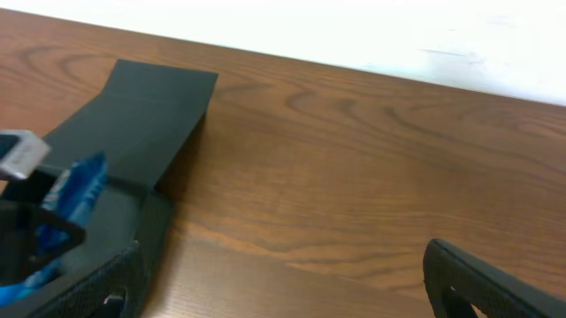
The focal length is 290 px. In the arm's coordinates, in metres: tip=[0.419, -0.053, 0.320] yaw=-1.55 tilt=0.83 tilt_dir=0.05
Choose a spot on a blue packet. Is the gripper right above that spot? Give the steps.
Blue packet: pixel (69, 201)
Going straight down, the gripper lands at: (288, 275)
Error right in the picture ≈ -0.233 m
Error up in the picture ≈ 0.070 m
Picture right, in the arm's axes = (cos(yaw), sin(yaw)) = (cos(-1.55), sin(-1.55)) = (0.021, -1.000)
Picture up, in the arm's axes = (-sin(yaw), cos(yaw)) = (1.000, 0.021)
Move = error right × picture right + error up × picture up = -0.233 × (0.021, -1.000) + 0.070 × (1.000, 0.021) = (0.065, 0.234) m
Goal = tip + move = (0.419, -0.053) + (0.065, 0.234) = (0.484, 0.181) m
Distance to move = √(0.065² + 0.234²) = 0.243 m
Lined up (within 0.02 m)? 0.243 ≥ 0.02, so no
